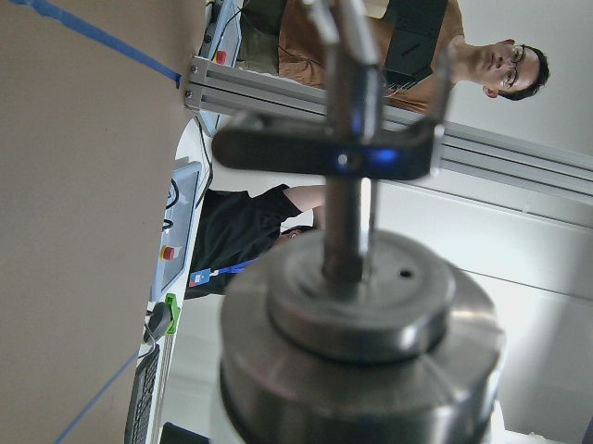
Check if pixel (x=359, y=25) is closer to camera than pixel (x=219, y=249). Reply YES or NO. YES
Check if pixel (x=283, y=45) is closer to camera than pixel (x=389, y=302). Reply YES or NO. NO
